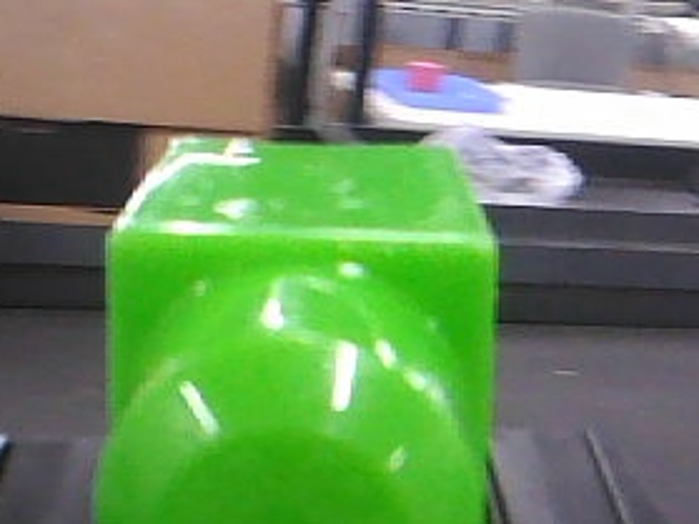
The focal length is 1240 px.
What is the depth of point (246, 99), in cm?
102.0
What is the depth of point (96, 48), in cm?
99.0
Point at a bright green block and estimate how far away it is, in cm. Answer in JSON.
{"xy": [299, 292], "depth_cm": 9.7}
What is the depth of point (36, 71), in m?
0.983
